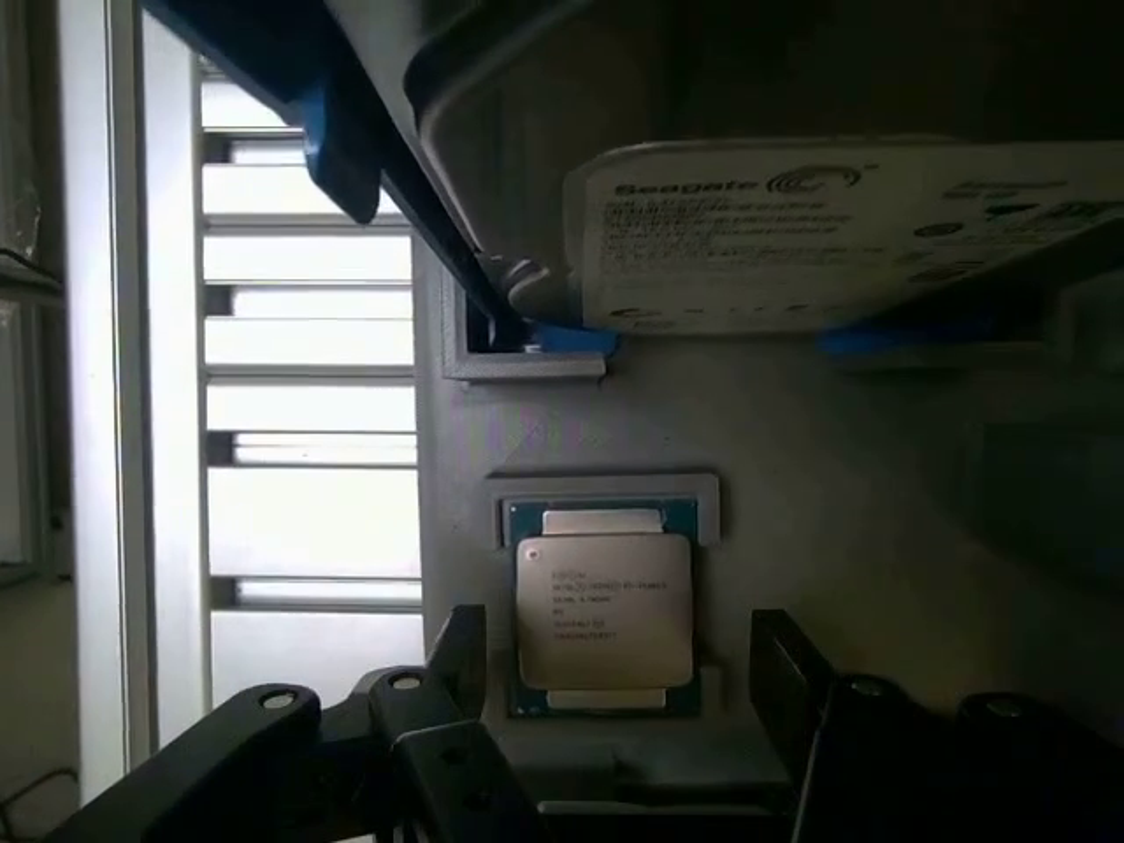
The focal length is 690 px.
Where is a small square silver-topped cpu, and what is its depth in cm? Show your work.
Pixel: (603, 601)
Endpoints: (517, 615), (690, 609)
Size in pixels = √((690 − 517)² + (615 − 609)²) = 173 px
Physical size ≈ 4.2 cm
Depth = focal length × physical size ÷ size in pixels = 690 × 4.2 ÷ 173 = 16.8 cm
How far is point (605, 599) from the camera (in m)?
0.17
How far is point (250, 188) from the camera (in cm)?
18.4
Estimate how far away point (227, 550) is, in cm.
18.9
